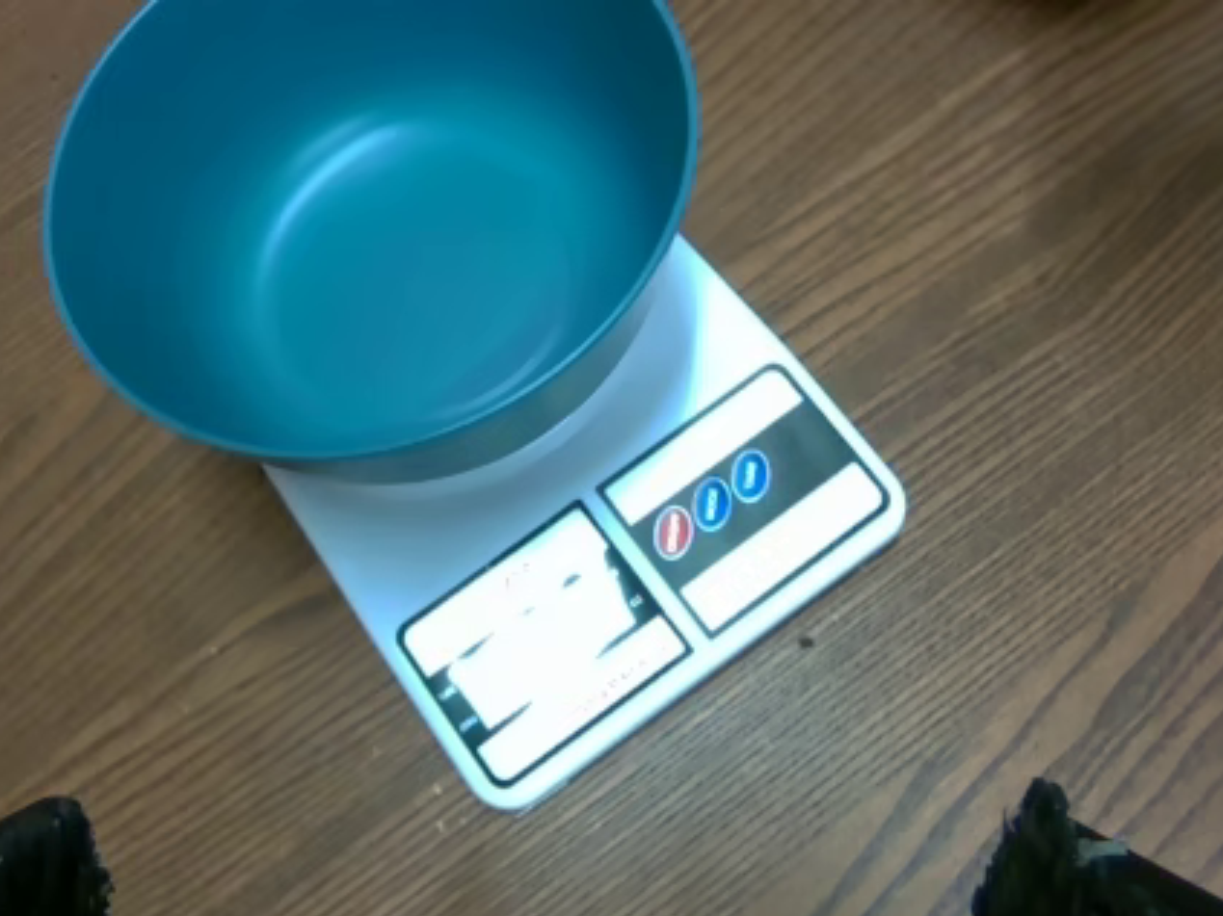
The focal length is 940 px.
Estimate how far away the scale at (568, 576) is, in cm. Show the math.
Real span ~ 15.2 cm
Opposite edges: (380, 652), (805, 372)
Span in the image = sqrt((805 - 380)**2 + (652 - 372)**2) = 509 px
Depth = focal length * real span / span in the image = 940 * 15.2 / 509 = 28.1 cm
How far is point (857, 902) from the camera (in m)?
0.254
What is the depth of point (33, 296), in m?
0.361
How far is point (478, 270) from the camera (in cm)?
29.2
